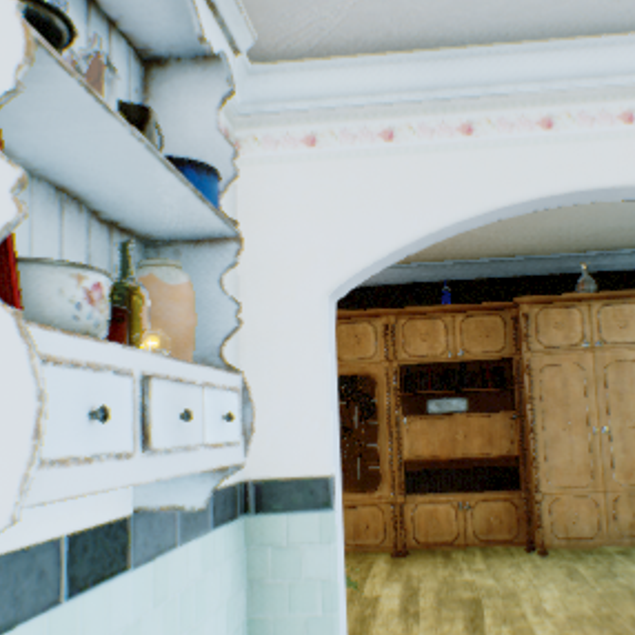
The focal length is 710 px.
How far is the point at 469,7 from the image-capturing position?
126 inches

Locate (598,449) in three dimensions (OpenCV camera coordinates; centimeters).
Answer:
(282, 132, 680)

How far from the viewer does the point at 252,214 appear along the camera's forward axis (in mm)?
3728

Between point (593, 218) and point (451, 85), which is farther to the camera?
point (593, 218)

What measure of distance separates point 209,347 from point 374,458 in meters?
5.73

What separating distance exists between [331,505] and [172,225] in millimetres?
1795

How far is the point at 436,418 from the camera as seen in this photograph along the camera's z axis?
7361 mm

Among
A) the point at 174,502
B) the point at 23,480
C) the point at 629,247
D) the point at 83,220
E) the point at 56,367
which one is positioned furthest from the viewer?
the point at 629,247

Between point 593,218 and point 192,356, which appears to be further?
point 593,218

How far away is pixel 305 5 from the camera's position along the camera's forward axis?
3196mm

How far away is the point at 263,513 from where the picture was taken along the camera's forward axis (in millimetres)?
3492

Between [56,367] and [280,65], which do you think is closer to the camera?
[56,367]

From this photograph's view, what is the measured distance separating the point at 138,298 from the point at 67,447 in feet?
2.96

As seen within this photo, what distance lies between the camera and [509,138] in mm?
3560

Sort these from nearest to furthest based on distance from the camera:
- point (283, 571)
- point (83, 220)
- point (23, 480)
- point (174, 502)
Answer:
point (23, 480) < point (83, 220) < point (174, 502) < point (283, 571)

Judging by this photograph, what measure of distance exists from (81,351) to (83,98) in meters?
0.48

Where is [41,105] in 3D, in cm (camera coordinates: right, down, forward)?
(-51, -40, 141)

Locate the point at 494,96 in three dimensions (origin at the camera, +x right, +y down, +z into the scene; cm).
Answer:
(91, -112, 359)

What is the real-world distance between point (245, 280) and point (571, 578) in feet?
13.1

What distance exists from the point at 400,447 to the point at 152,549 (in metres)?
5.24

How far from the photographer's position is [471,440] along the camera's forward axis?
23.9ft

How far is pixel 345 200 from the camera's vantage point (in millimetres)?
3656

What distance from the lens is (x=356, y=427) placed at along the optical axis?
7.49 metres
